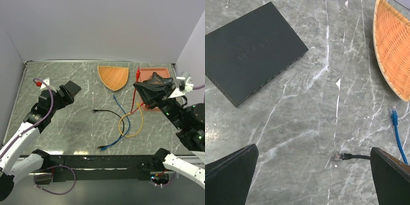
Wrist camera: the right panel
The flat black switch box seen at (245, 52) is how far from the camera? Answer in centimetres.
30.4 cm
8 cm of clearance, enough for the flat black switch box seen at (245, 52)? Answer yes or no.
no
